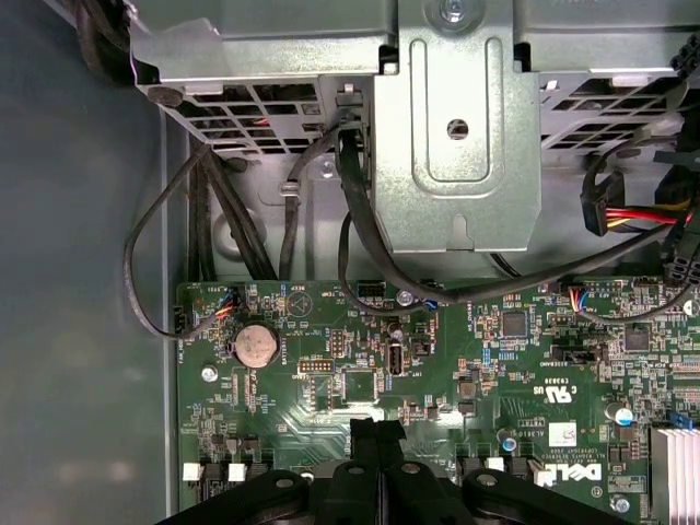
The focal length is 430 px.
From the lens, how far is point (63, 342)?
0.447ft

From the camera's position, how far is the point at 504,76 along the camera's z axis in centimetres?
12.5

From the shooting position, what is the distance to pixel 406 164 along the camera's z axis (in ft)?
0.411

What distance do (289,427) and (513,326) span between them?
0.117 meters

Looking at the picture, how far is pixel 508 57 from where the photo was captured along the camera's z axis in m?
0.125

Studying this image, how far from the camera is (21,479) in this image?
0.387 ft

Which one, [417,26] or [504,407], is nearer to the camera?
[417,26]

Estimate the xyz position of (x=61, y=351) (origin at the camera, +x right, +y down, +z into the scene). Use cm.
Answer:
(-9.1, 2.6, 13.5)

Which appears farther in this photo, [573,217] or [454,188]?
[573,217]

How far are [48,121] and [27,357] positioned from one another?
0.071 metres

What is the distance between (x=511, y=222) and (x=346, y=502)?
0.086m

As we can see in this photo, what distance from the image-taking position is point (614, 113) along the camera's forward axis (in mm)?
164

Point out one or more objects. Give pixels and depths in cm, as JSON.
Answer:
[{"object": "metal bracket", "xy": [457, 131], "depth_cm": 12.6}]

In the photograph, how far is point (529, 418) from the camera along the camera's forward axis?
0.672 ft

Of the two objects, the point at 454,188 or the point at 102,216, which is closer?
the point at 454,188

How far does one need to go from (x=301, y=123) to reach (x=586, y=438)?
0.194m

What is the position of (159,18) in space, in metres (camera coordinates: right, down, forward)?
(-0.057, -0.074, 0.127)

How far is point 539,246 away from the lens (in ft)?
0.718
